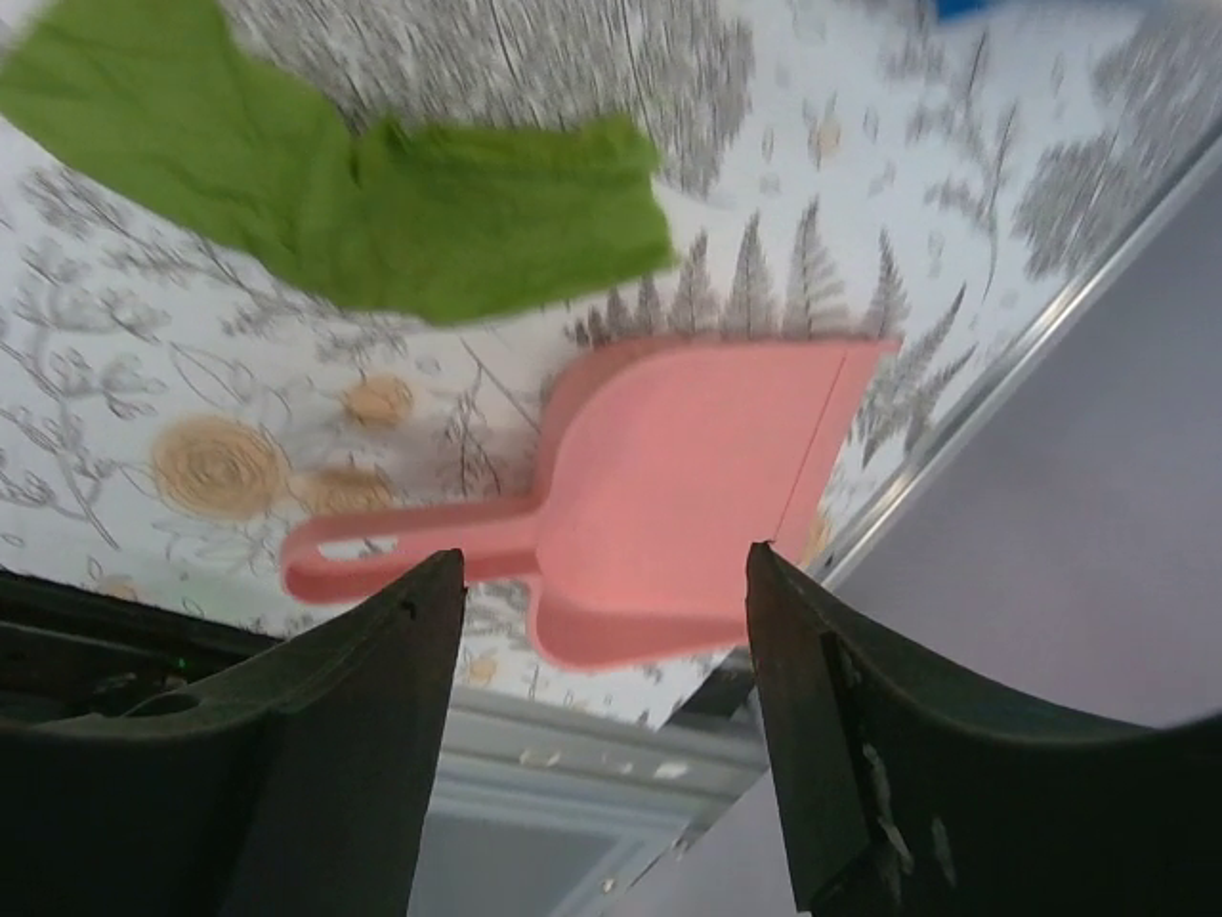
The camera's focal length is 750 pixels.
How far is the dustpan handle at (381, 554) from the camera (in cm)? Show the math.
True span ≈ 7.8 cm
Opposite edges: (281, 564), (536, 539)
Apparent span = √((536 − 281)² + (564 − 539)²) = 256 px
Depth = focal length × true span ÷ apparent span = 750 × 7.8 ÷ 256 = 22.9 cm
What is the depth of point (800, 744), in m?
0.10
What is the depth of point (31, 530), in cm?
23.7
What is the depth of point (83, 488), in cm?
23.3
